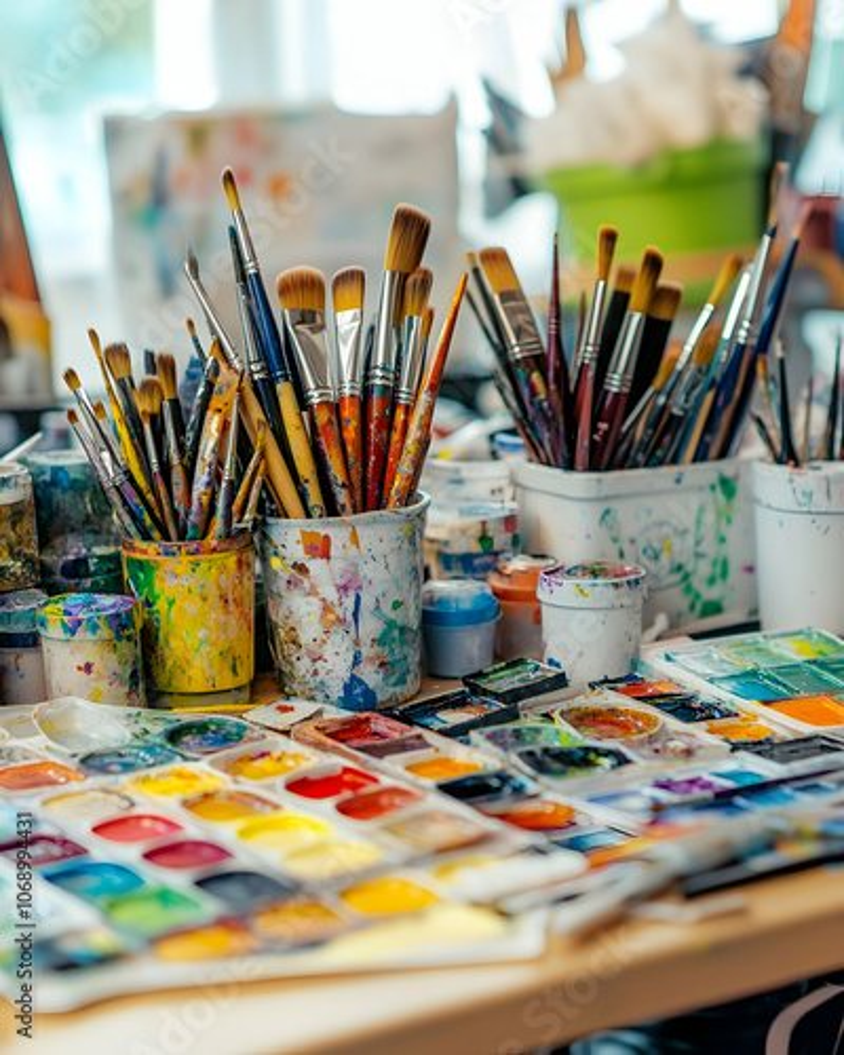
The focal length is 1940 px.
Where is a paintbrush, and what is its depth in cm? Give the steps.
Pixel: (382, 342)
Edge pixels: (366, 507), (408, 205)
Apparent size = sqrt((408 - 366)**2 + (507 - 205)**2) = 305 px
Actual size ~ 16.6 cm
Depth = focal length * actual size / apparent size = 1940 * 16.6 / 305 = 105.6 cm
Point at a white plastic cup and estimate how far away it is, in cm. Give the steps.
Pixel: (591, 619)
Edge pixels: (581, 686), (598, 562)
Apparent size = sqrt((598 - 581)**2 + (686 - 562)**2) = 125 px
Actual size ~ 6.9 cm
Depth = focal length * actual size / apparent size = 1940 * 6.9 / 125 = 107.1 cm
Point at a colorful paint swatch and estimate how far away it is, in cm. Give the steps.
Pixel: (136, 828)
Edge pixels: (93, 830), (180, 826)
Apparent size = sqrt((180 - 93)**2 + (830 - 826)**2) = 87 px
Actual size ~ 3.9 cm
Depth = focal length * actual size / apparent size = 1940 * 3.9 / 87 = 87.0 cm
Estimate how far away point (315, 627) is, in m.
1.047
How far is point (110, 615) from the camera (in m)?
1.014
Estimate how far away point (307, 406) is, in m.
1.063
